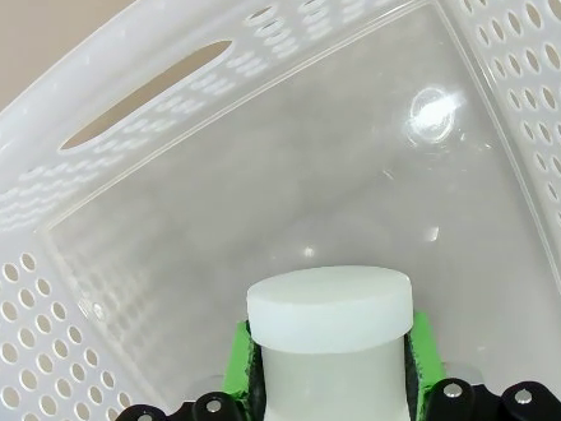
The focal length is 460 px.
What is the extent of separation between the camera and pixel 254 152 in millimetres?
166

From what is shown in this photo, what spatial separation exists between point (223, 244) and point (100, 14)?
0.337 ft

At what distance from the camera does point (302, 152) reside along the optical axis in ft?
0.54

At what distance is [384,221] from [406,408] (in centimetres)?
6.9

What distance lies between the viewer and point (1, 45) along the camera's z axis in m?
0.17

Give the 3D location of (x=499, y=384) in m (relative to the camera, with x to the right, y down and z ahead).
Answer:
(0.098, 0.079, 0.183)

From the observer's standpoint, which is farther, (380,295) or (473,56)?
(473,56)

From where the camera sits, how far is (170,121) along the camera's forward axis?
0.15 meters

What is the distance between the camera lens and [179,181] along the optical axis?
17.2 cm

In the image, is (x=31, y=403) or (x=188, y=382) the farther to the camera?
(x=188, y=382)

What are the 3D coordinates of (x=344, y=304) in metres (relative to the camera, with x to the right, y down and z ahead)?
(0.018, 0.026, 0.125)

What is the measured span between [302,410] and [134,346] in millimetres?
96

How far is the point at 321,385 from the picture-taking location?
124mm

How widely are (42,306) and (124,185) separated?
0.06 metres

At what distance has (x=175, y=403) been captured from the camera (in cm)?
19.7

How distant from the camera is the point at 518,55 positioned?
0.12 m

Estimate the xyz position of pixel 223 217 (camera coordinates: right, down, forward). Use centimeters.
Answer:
(-2.1, 0.3, 17.4)

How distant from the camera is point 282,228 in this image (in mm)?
173

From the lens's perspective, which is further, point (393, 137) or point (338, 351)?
point (393, 137)

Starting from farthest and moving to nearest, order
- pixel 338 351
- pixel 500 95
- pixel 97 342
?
pixel 97 342
pixel 500 95
pixel 338 351

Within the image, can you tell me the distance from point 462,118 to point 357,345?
0.09 meters

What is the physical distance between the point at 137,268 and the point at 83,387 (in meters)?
0.05

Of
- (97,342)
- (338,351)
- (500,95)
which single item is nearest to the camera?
(338,351)
